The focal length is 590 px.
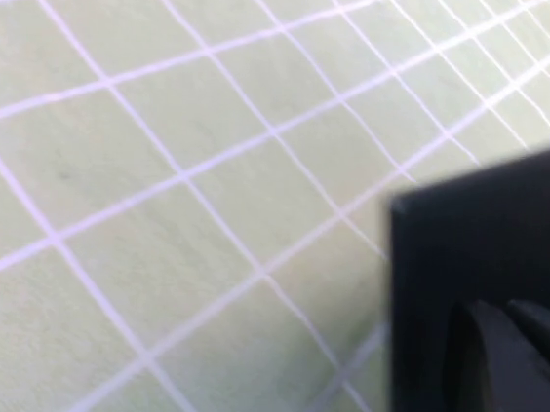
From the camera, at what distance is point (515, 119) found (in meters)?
0.33

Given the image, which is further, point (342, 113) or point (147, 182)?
point (342, 113)

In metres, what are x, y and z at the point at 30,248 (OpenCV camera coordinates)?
(-0.062, 0.011, 0.151)

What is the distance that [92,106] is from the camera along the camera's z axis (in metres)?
0.18

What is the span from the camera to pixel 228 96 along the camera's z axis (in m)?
0.22

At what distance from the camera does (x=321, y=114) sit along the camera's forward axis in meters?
0.24

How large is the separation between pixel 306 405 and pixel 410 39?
0.715 ft

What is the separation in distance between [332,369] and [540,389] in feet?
0.33

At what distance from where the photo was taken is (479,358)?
8.9 cm

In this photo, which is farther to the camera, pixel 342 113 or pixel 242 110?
pixel 342 113

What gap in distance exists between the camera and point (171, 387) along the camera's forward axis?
0.486 ft

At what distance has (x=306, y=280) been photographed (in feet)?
0.62

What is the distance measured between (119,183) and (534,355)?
12.4 cm

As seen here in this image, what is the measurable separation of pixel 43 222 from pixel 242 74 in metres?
0.10

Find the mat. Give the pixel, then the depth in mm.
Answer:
[160, 174], 183 mm

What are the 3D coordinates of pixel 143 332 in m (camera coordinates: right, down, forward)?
(-0.034, 0.033, 0.153)

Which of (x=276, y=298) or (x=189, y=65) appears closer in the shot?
(x=276, y=298)

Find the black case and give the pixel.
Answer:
(491,262)

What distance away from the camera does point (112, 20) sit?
212 millimetres
